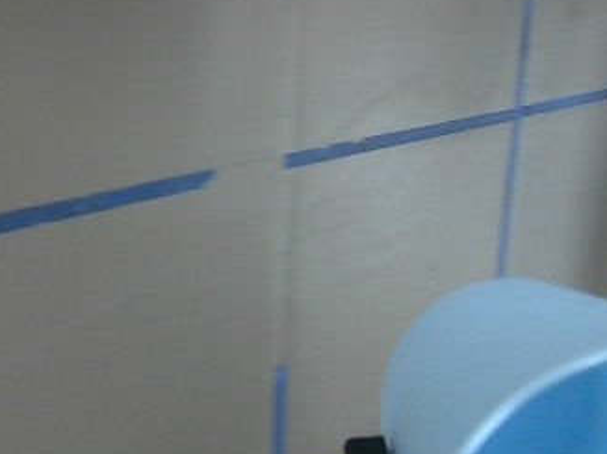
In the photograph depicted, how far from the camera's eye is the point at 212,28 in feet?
1.51

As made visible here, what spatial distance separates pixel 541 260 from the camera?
77.1 cm

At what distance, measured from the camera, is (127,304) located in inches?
18.39

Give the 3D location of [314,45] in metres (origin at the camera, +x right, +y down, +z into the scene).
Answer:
(0.007, -0.110, 0.515)

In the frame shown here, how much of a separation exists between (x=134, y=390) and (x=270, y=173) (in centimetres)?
14.6

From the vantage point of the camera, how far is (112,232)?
449 mm

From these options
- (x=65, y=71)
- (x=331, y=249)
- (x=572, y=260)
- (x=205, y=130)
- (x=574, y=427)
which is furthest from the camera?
(x=572, y=260)

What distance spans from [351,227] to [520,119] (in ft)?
0.67

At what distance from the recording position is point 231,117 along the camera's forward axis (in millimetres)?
484

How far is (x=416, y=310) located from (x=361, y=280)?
0.08 m

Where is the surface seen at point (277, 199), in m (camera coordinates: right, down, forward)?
(-0.016, -0.017, 0.525)

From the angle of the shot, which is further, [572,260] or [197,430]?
[572,260]

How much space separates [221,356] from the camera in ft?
1.72

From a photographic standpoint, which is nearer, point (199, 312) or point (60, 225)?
point (60, 225)

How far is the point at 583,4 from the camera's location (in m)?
0.72

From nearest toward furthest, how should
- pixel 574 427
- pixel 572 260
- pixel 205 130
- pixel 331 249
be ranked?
pixel 574 427
pixel 205 130
pixel 331 249
pixel 572 260

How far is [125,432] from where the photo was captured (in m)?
0.49

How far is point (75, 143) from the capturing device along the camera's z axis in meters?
0.42

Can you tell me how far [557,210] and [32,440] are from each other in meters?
0.50

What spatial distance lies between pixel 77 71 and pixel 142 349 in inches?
6.28

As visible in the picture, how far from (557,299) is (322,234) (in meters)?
0.40

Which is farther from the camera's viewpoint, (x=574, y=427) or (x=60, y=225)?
(x=60, y=225)

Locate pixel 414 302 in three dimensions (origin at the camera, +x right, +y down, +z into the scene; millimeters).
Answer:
(84, 57, 650)
